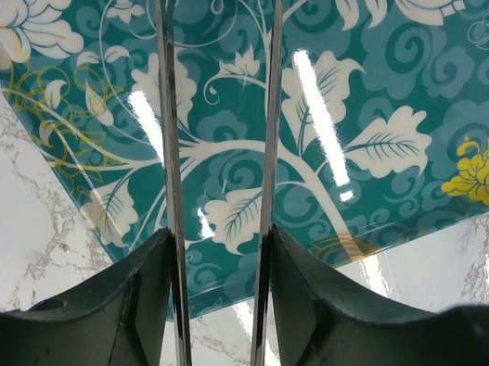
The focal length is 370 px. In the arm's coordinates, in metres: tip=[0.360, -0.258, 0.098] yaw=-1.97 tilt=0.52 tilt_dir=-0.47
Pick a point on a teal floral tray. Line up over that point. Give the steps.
Teal floral tray: at (396, 146)
Spot straight below the gripper: (216, 174)
Gap right in the image ≈ 0.111 m
Gap up in the image ≈ 0.015 m
Image right, in the arm's axes = (cos(yaw), sin(yaw)) = (cos(-1.97), sin(-1.97)) = (-0.389, -0.921)
Image up, in the arm's axes = (-sin(yaw), cos(yaw)) = (0.921, -0.389)
Move = gap right × image right + gap up × image up = 0.111 × (-0.389, -0.921) + 0.015 × (0.921, -0.389) = (-0.029, -0.108) m
Target = tip + move = (0.360, -0.258) + (-0.029, -0.108) = (0.331, -0.366) m
Length of the move = √((-0.029)² + (-0.108)²) = 0.112 m
Lined up already (within 0.02 m)? 0.112 ≥ 0.02, so no
